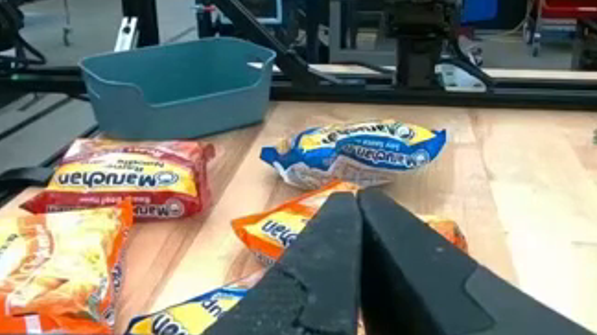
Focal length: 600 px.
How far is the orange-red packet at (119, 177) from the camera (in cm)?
48.2
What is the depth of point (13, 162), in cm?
281.8
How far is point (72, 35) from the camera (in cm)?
482.2
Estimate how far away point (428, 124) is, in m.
0.680
